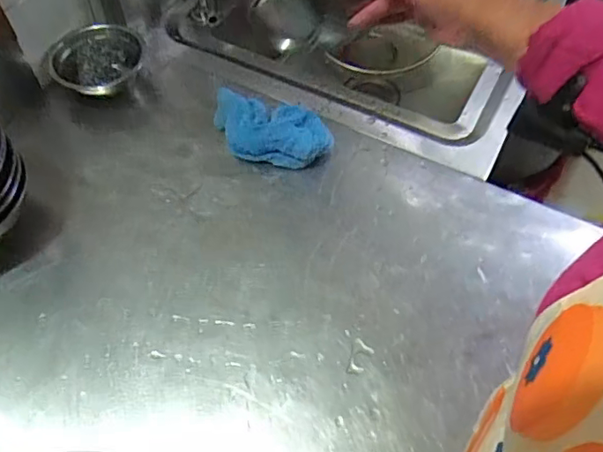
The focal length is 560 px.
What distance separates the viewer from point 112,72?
0.79 metres

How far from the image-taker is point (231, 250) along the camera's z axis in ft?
2.15

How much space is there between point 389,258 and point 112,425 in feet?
1.11

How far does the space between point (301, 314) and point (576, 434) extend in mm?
410

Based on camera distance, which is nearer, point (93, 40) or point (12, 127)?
point (12, 127)

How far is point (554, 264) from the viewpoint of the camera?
2.085 ft

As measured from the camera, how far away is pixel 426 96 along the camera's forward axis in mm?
1111

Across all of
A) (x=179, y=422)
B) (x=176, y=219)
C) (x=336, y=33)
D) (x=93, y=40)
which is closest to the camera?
(x=179, y=422)

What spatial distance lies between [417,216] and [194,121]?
12.69 inches

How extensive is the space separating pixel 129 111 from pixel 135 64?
83mm

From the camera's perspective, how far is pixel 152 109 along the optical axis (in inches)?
30.78

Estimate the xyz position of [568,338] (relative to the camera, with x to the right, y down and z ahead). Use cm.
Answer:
(12.2, 5.1, 25.8)

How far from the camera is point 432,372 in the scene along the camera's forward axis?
0.57 meters

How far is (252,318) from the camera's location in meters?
0.61

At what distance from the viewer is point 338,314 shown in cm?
61.1

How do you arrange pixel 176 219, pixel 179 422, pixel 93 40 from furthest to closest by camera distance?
pixel 93 40 > pixel 176 219 > pixel 179 422

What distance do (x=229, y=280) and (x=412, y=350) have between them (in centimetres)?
21.3

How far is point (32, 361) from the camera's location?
585mm

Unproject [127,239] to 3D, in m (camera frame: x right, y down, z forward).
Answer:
(-0.203, 0.016, 0.657)

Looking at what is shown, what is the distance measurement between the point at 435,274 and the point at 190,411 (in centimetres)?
30.2

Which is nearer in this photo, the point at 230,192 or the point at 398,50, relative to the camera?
the point at 230,192

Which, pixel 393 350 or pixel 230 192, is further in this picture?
pixel 230 192

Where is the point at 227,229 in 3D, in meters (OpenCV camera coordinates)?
(-0.089, 0.005, 0.670)
